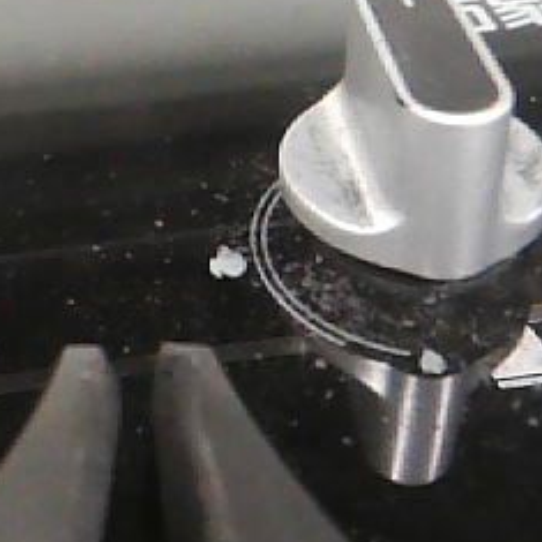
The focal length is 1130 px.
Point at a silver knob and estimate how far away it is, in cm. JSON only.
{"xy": [409, 169], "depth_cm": 16.3}
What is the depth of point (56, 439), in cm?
9.2
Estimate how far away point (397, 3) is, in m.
0.179
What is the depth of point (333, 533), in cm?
8.0
